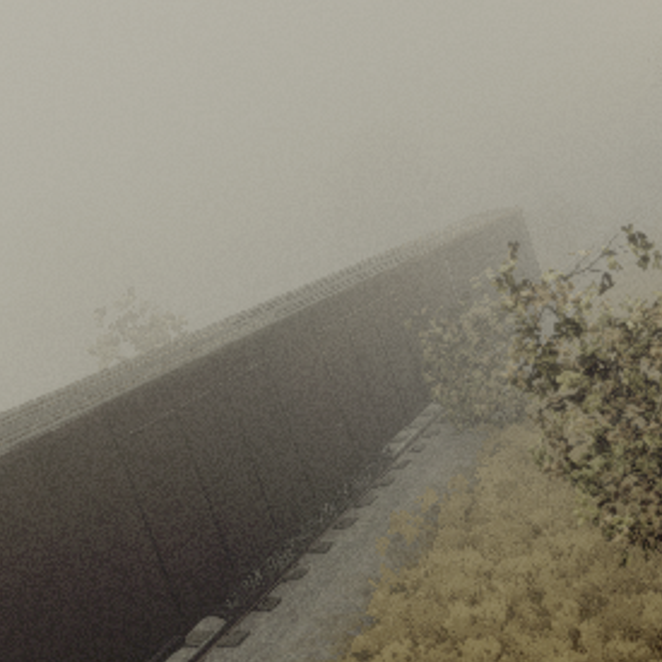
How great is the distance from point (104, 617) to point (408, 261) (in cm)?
1249

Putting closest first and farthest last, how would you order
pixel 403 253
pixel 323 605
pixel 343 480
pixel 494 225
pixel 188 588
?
1. pixel 188 588
2. pixel 323 605
3. pixel 343 480
4. pixel 403 253
5. pixel 494 225

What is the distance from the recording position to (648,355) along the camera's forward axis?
9.42 meters

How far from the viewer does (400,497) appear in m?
17.7

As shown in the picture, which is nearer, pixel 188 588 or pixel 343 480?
pixel 188 588

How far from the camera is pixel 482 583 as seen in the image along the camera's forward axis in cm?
1324

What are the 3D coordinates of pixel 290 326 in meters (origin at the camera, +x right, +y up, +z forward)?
(-0.81, 0.10, 15.48)

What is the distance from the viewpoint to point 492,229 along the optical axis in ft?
89.0

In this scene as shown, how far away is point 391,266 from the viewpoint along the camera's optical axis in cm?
1998

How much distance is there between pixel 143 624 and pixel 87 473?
228 centimetres

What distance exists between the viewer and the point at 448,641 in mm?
12075

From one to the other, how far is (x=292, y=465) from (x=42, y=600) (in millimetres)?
5686

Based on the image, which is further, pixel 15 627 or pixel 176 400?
pixel 176 400

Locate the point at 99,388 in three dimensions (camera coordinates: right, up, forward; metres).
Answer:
(-3.56, -0.89, 12.01)

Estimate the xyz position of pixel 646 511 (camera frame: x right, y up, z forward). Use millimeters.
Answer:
(4002, -2289, 9712)

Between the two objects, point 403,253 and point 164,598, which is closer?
point 164,598

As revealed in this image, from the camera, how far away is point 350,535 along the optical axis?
1623 centimetres

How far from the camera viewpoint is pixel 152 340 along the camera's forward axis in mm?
29734

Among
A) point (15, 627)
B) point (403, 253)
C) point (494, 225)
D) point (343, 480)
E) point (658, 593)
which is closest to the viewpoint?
point (15, 627)
